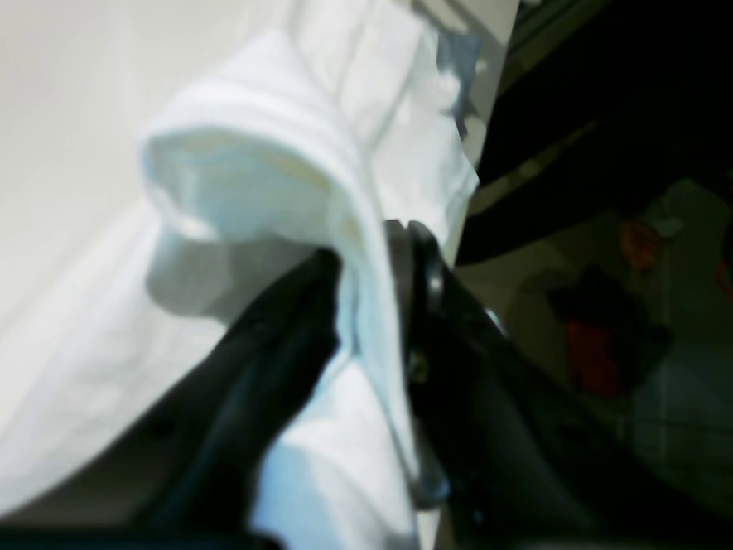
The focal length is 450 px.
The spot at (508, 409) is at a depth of 0.067 m.
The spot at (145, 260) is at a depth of 0.186 m.
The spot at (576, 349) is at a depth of 1.566 m.
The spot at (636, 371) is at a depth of 1.727 m.
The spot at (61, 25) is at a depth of 0.200 m.
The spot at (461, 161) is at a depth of 0.310 m.
